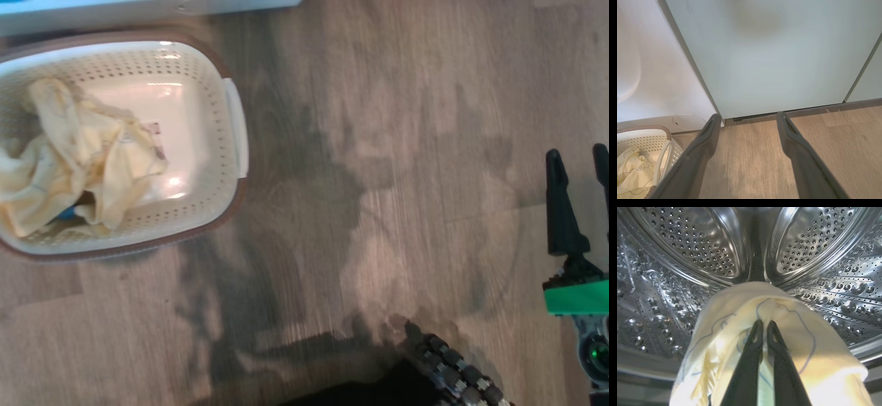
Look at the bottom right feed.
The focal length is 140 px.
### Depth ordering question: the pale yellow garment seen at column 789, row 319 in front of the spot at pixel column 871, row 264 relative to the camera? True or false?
True

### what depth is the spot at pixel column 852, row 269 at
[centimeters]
23.8 centimeters, roughly.

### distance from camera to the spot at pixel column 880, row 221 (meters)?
The spot at pixel column 880, row 221 sits about 0.200 meters away.

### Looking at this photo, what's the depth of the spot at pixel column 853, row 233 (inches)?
It's 9.3 inches away.

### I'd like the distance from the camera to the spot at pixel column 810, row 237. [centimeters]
I'd say 27.3 centimeters.

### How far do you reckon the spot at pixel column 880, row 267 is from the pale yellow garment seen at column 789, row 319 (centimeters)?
I get 22.0 centimeters.

